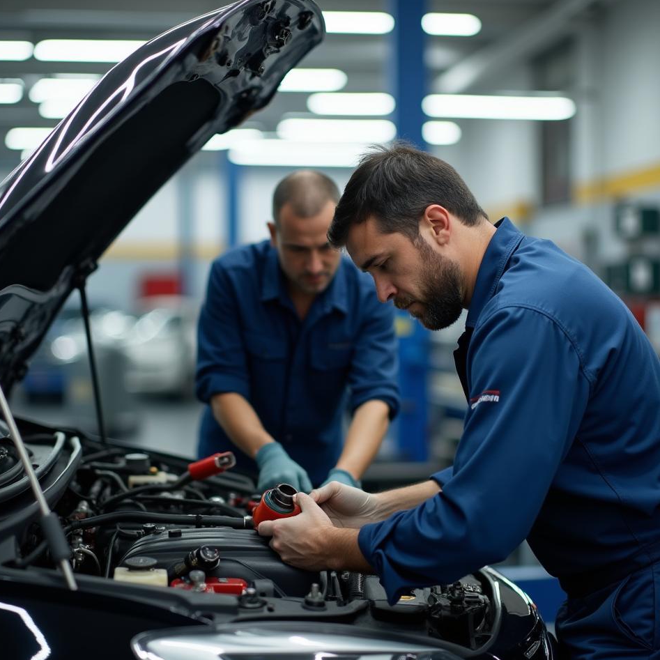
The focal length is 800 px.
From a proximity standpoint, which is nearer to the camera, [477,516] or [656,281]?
[477,516]

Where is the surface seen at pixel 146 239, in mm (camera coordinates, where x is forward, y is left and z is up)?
(18124, 4159, 2049)

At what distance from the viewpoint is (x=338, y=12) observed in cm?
682

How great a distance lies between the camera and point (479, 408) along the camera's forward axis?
46.1 inches

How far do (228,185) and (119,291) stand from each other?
24.5 feet

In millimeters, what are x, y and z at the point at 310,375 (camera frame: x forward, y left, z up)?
(2374, 58, -136)

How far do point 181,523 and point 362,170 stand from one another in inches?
29.8

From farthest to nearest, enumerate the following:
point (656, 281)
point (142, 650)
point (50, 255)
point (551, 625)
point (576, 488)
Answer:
point (656, 281) → point (551, 625) → point (50, 255) → point (576, 488) → point (142, 650)

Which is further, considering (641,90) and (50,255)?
(641,90)

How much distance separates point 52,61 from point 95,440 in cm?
750

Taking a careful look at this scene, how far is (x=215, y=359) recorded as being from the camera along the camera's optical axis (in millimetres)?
2303

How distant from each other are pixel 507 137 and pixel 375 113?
8.50 feet

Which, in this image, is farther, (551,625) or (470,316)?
(551,625)

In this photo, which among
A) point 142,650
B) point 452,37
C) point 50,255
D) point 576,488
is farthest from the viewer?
point 452,37

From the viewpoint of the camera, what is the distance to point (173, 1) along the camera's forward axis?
8122 mm

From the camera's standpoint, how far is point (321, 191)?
2060 millimetres

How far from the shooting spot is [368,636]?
1.13 m

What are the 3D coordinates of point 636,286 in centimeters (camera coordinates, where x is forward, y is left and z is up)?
(749, -288, 41)

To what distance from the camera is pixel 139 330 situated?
11.1 metres

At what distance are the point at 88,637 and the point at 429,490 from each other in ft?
2.59

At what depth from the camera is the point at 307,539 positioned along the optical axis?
52.9 inches

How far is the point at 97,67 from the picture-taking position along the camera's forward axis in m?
8.71

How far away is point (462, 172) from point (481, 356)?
13.4 metres
